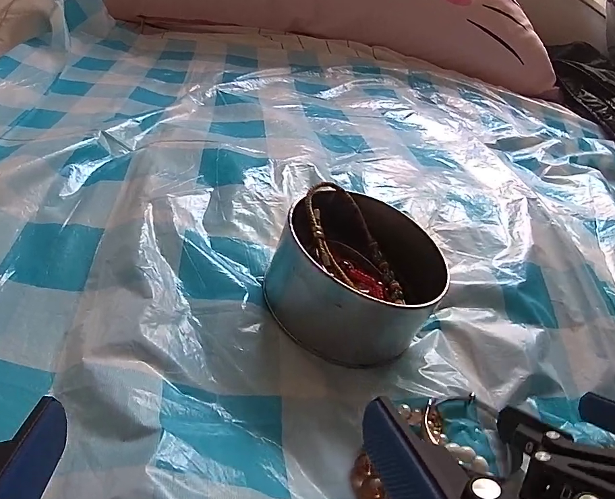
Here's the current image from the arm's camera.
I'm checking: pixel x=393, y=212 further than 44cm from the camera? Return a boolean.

False

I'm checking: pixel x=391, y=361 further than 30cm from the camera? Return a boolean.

False

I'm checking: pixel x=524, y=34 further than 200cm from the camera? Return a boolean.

False

